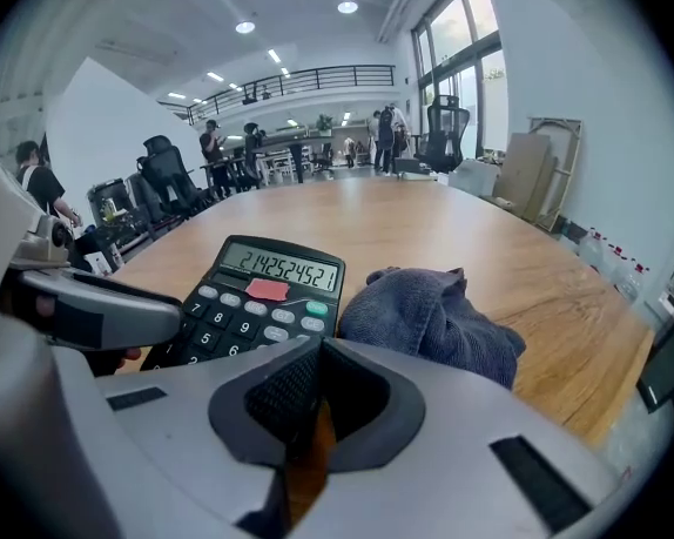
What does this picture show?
A gripper's view of a wooden table with office items and a crumpled dark cloth on it, in a bright workspace with chairs and people in the background.

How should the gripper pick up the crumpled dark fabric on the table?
Pinch a raised fold of the fabric and lift it gently straight up.

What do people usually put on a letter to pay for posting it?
A postage stamp

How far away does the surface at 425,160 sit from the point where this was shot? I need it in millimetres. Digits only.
1755

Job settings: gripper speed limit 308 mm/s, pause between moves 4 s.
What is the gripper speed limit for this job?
308 mm/s

